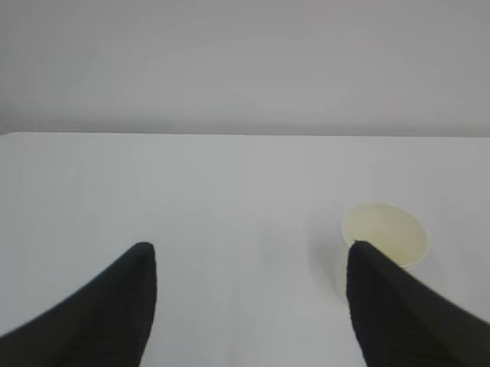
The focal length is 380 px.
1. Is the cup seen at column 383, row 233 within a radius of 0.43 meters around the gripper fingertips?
Yep.
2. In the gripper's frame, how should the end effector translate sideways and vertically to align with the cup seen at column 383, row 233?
Right: 0.123 meters; down: 0.105 meters.
